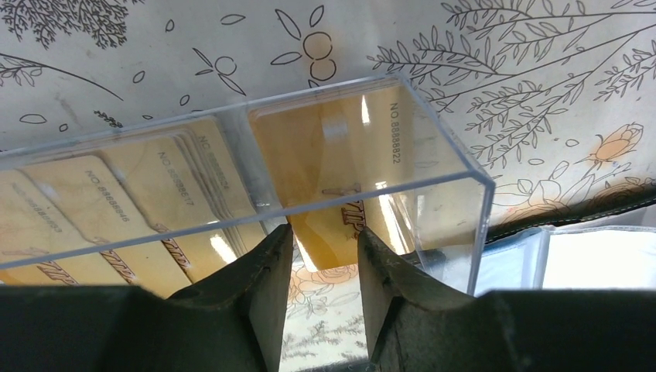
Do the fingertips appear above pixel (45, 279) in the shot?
yes

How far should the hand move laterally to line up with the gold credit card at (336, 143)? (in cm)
0.5 cm to the right

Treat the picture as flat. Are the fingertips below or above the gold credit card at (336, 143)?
below

